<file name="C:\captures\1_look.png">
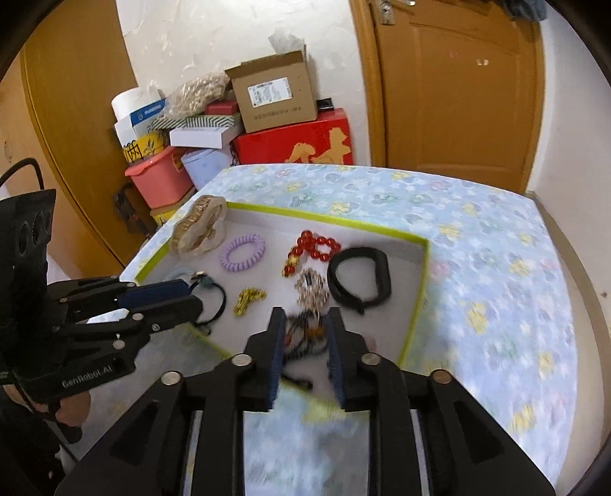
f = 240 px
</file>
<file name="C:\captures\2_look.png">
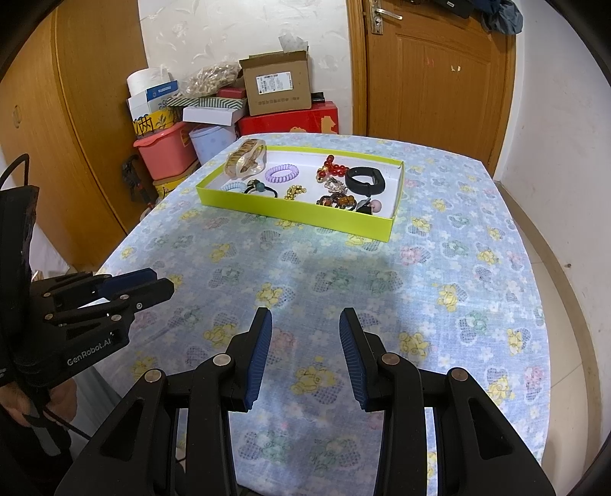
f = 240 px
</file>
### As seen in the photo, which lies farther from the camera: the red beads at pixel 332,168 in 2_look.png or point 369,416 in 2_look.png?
The red beads at pixel 332,168 in 2_look.png.

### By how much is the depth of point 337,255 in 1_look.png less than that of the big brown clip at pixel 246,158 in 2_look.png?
0.135 m.

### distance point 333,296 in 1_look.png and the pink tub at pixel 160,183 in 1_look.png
0.828 m.

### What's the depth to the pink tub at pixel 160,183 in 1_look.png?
0.727 m.

